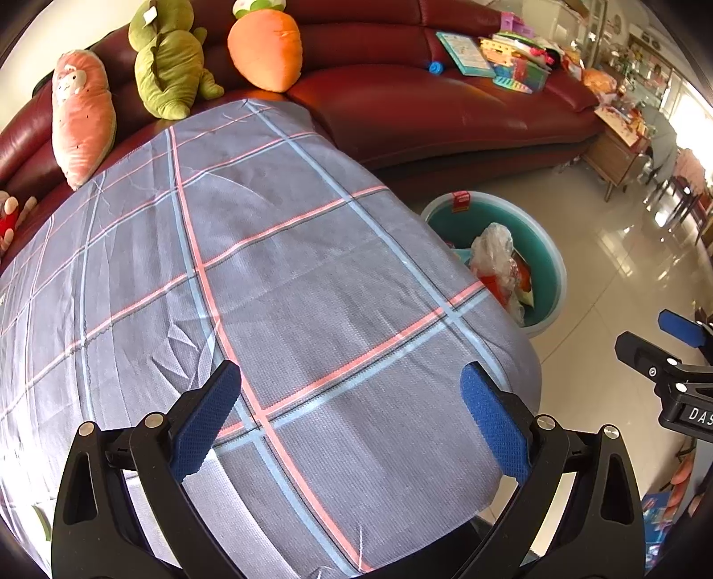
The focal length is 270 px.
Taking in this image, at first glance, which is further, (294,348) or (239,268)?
(239,268)

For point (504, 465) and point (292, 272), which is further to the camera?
point (292, 272)

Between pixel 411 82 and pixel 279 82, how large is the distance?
414 mm

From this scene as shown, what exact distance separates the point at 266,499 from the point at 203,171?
0.38 metres

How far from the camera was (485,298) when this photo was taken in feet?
0.71

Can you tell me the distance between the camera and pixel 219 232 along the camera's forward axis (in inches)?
9.97

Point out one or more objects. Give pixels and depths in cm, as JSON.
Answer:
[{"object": "cloth", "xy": [276, 285], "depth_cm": 22.1}]

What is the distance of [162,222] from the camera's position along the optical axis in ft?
0.87

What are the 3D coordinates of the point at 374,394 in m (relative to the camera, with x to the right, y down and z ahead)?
(0.018, 0.072, 0.179)

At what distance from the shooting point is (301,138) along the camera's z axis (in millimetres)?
340

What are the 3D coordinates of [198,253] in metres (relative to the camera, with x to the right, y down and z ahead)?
(-0.148, -0.036, 0.240)

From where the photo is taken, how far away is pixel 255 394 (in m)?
0.18

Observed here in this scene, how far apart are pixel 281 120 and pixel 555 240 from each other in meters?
1.12

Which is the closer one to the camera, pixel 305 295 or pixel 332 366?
pixel 332 366

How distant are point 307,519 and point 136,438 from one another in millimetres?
141

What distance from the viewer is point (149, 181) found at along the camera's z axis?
0.32 metres

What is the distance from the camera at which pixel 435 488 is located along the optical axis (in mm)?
144

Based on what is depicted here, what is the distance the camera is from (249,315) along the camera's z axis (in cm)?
20.7
